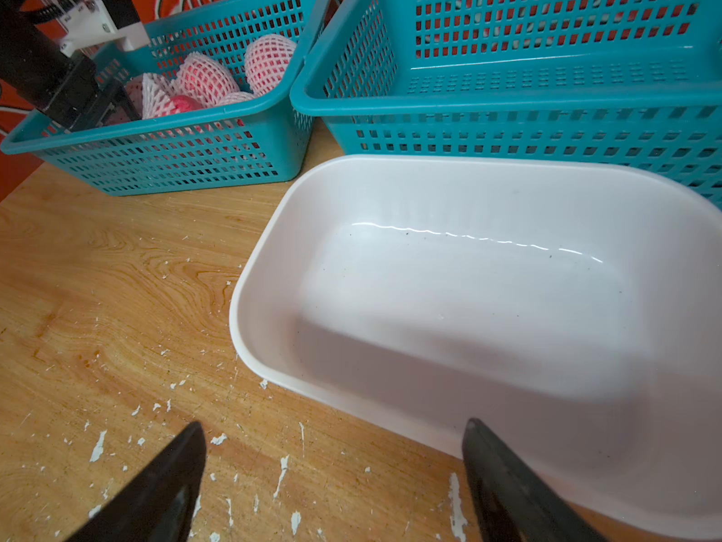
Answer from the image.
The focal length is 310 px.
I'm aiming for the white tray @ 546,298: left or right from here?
right
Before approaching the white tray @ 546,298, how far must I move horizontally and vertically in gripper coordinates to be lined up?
right: 14.1 cm, down: 2.5 cm
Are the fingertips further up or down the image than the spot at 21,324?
down
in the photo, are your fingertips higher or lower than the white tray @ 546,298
lower
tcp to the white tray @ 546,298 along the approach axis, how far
~11.3 cm
